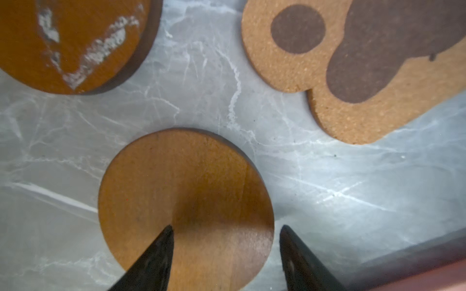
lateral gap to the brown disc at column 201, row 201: Left 1.4 cm
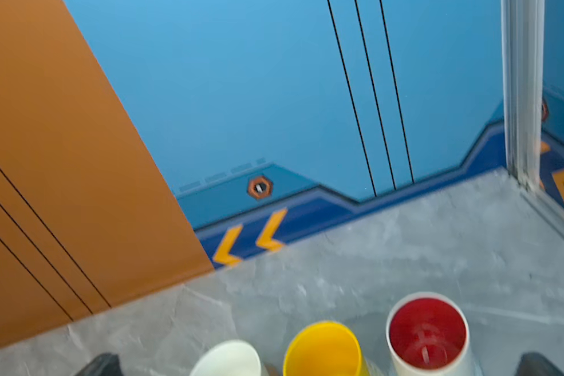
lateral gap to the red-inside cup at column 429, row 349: Right 12.6 cm
